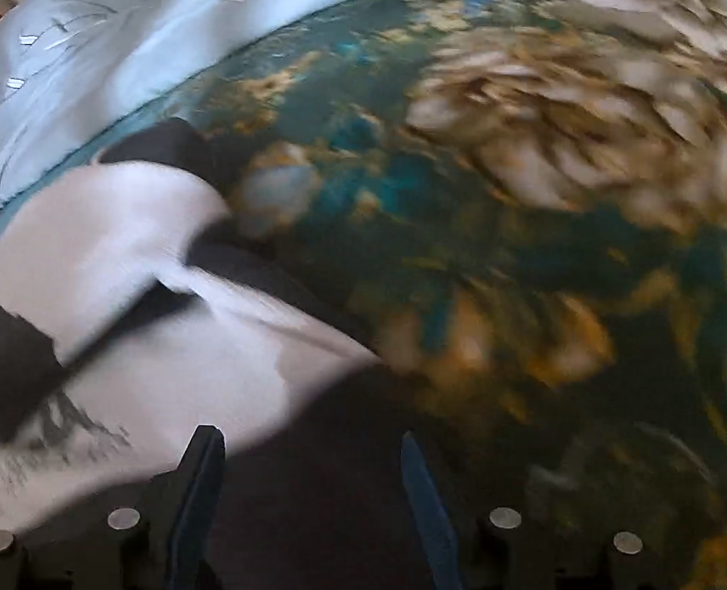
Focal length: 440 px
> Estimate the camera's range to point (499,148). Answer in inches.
About 7.7 inches.
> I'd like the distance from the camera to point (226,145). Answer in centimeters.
About 30.7 centimeters.
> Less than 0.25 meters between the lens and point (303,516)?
Yes.
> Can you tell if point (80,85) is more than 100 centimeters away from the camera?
No.
